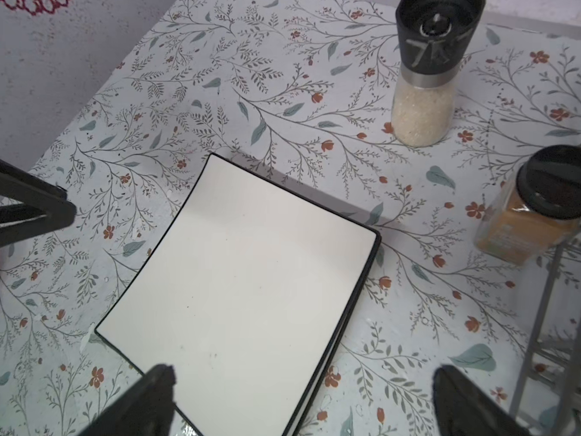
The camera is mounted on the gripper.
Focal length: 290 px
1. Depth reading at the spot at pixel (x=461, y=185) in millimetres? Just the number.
287
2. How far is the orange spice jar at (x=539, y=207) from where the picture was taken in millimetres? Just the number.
172
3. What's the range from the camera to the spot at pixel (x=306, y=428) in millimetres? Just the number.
252
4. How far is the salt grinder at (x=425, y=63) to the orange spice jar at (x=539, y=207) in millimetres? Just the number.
130
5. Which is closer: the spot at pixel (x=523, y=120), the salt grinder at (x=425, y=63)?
salt grinder at (x=425, y=63)
